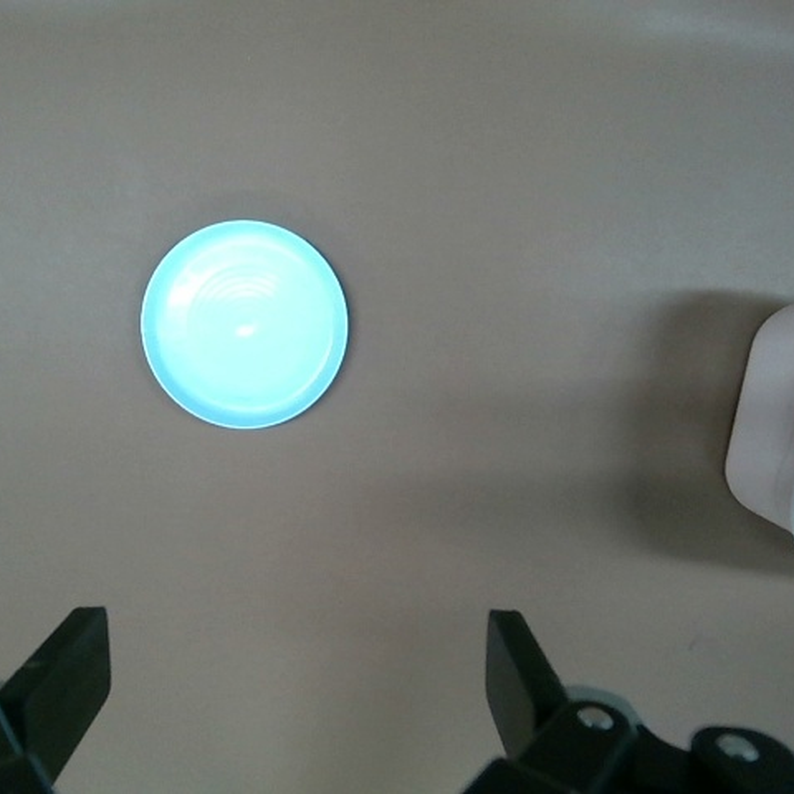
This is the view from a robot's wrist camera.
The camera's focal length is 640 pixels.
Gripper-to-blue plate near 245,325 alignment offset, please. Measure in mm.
Left: 74 millimeters; up: 97 millimeters
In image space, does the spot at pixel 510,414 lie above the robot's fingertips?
Yes
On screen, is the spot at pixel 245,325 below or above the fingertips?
Above
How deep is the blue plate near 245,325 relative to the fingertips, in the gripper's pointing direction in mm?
About 431 millimeters
